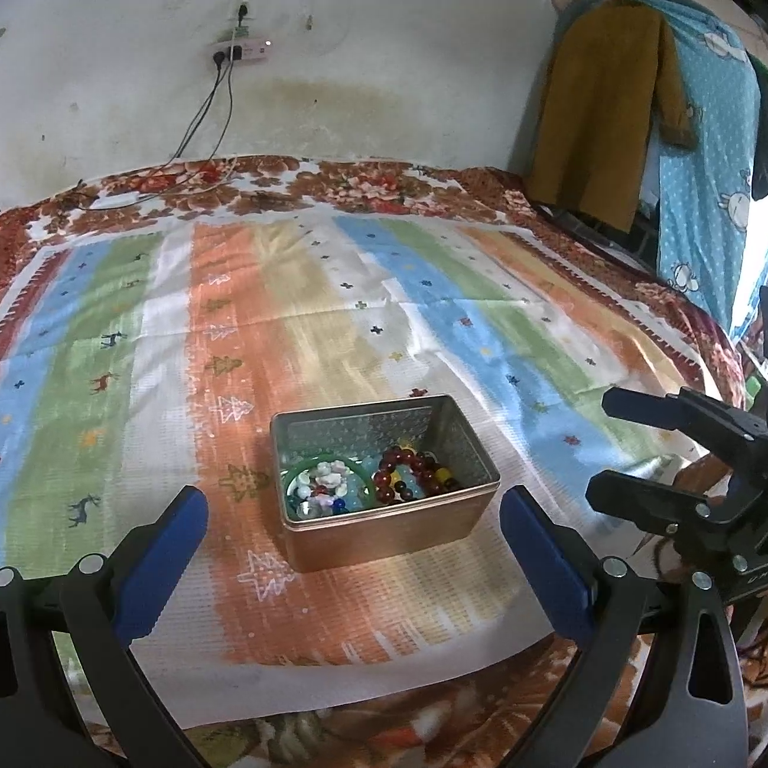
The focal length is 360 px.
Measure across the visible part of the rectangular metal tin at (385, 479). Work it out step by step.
Physical span ≈ 11.4 cm
Endpoints: (376, 402), (395, 555)
Span in the image = sqrt((395 - 376)^2 + (555 - 402)^2) = 154 px
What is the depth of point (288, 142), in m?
0.944
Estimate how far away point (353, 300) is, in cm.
50.4
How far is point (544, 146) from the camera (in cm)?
94.2
